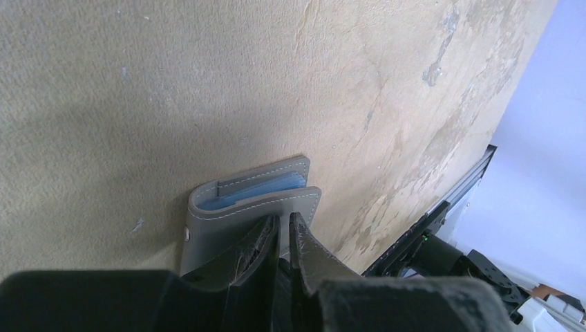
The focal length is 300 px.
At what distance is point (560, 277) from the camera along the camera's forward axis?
23.11 inches

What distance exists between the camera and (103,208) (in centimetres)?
10.2

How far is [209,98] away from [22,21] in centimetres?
5.3

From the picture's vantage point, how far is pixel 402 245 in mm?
422

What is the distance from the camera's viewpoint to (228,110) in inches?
4.71

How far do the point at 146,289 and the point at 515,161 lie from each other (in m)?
0.700

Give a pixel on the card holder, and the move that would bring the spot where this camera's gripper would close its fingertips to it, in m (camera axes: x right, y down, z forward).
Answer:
(222, 225), offset (-0.026, 0.000, -0.015)

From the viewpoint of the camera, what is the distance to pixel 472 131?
1.387ft

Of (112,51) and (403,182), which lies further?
(403,182)

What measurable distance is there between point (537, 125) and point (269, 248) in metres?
0.607

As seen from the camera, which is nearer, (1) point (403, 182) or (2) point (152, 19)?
(2) point (152, 19)

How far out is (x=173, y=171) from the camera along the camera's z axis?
0.378ft

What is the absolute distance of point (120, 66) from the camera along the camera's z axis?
0.283 feet

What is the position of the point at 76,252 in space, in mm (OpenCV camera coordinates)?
(-78, 29, 103)

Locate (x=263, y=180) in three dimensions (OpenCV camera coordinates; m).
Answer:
(-0.017, 0.006, 0.151)

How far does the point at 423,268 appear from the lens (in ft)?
1.429

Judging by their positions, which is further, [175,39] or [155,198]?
[155,198]

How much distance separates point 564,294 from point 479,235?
17.7 cm
